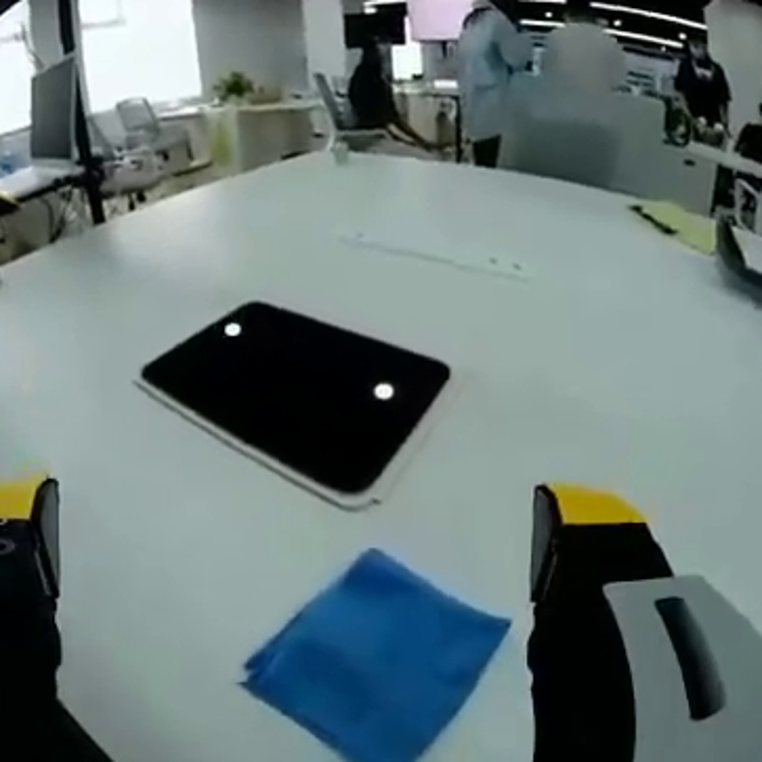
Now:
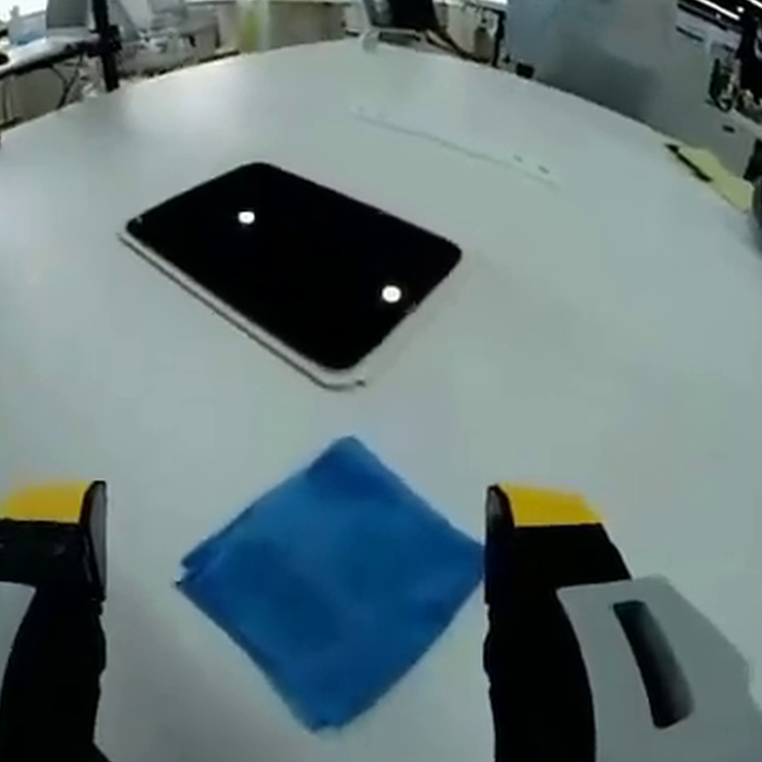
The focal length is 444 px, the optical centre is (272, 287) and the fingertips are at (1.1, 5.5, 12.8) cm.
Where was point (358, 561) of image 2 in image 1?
[395, 645]
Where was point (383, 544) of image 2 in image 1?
[415, 630]
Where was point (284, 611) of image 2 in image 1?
[338, 693]
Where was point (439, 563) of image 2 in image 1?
[465, 638]
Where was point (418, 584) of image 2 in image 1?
[449, 656]
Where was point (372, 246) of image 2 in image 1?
[370, 374]
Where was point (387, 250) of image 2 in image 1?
[384, 375]
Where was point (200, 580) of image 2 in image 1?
[262, 678]
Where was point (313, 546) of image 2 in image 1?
[357, 638]
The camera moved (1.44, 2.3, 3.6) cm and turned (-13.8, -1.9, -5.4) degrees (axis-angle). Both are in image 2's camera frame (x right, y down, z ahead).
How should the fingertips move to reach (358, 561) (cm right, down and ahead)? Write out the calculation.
Same point in image 1: (395, 645)
Lens distortion: too large to triangulate
Depth by eye ~ 14.7 cm
Right of the camera ~ 3.3 cm
Down from the camera ~ 10.7 cm
Offset = (right, down, depth) - fingertips = (3.3, 10.7, 14.7) - (1.1, 5.5, 12.8) = (2.2, 5.2, 1.9) cm
Between the fingers? no
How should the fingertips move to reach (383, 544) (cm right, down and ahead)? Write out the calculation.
Same point in image 1: (415, 630)
Lens distortion: too large to triangulate
Depth by eye ~ 15.2 cm
Right of the camera ~ 4.4 cm
Down from the camera ~ 10.3 cm
Offset = (right, down, depth) - fingertips = (4.4, 10.3, 15.2) - (1.1, 5.5, 12.8) = (3.3, 4.8, 2.4) cm
Between the fingers? no
